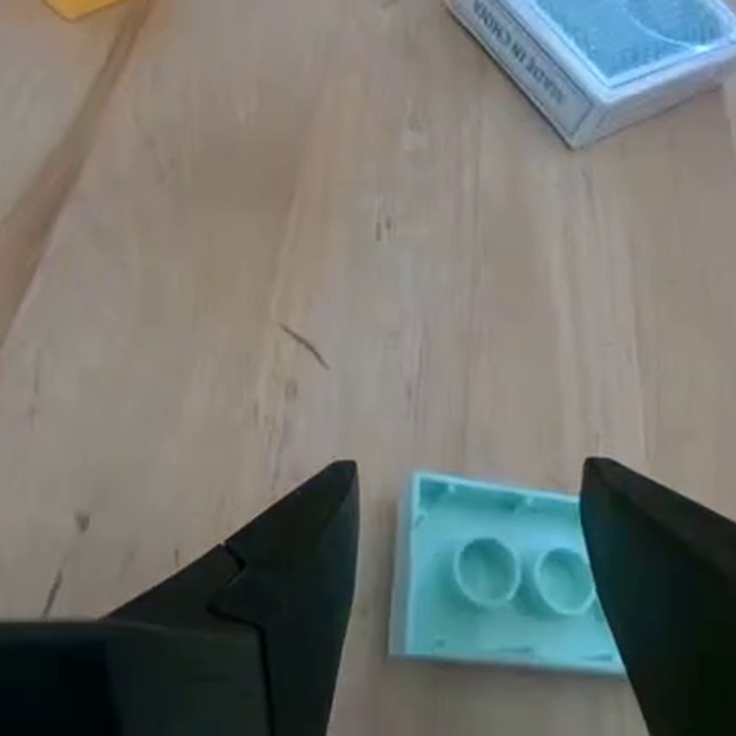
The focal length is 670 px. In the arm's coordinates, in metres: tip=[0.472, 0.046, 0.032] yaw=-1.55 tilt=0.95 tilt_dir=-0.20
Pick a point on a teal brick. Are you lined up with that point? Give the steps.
Teal brick: at (501, 583)
Going straight down, the gripper lands at: (429, 523)
Error right in the picture ≈ 0.014 m
Error up in the picture ≈ -0.010 m
Picture right, in the arm's axes = (cos(yaw), sin(yaw)) = (cos(-1.55), sin(-1.55)) = (0.021, -1.000)
Picture up, in the arm's axes = (-sin(yaw), cos(yaw)) = (1.000, 0.021)
Move = error right · picture right + error up · picture up = 0.014 · (0.021, -1.000) + (-0.010) · (1.000, 0.021) = (-0.010, -0.014) m
New position = tip + move = (0.472, 0.046) + (-0.010, -0.014) = (0.462, 0.032) m
Length of the move = √((-0.010)² + (-0.014)²) = 0.017 m
Lined up (within 0.02 m)? 0.017 < 0.02, so yes
